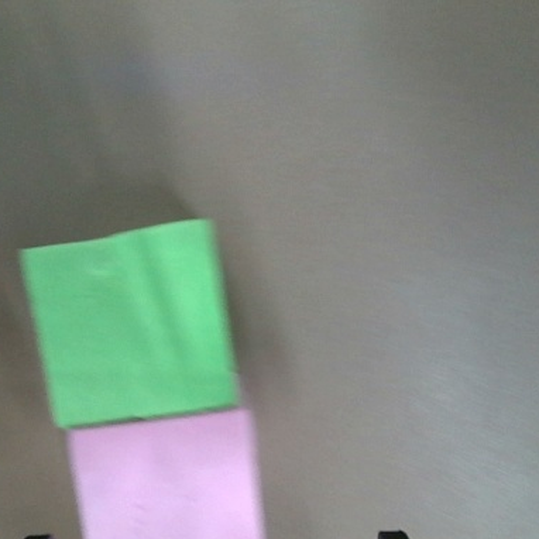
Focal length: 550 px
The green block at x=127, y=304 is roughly 6.0 centimeters across.
